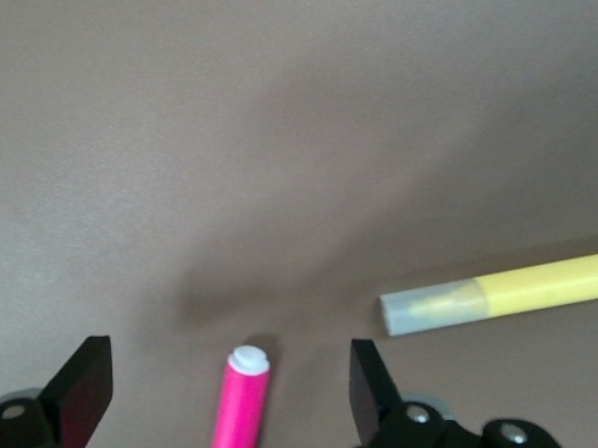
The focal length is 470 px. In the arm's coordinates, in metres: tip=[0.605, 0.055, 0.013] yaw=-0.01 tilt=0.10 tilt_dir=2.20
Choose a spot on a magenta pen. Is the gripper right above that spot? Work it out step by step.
Magenta pen: at (242, 413)
Where the gripper would land: (241, 334)
Error right in the image ≈ 0.001 m
Error up in the image ≈ -0.027 m
Image right, in the arm's axes = (cos(yaw), sin(yaw)) = (cos(-0.01), sin(-0.01)) = (1.000, -0.010)
Image up, in the arm's axes = (-sin(yaw), cos(yaw)) = (0.010, 1.000)
Move = error right * image right + error up * image up = 0.001 * (1.000, -0.010) + (-0.027) * (0.010, 1.000) = (0.001, -0.027) m
New position = tip + move = (0.605, 0.055) + (0.001, -0.027) = (0.606, 0.028) m
Distance to move = sqrt(0.001^2 + (-0.027)^2) = 0.027 m
Lined up (within 0.02 m)? 0.027 >= 0.02, so no
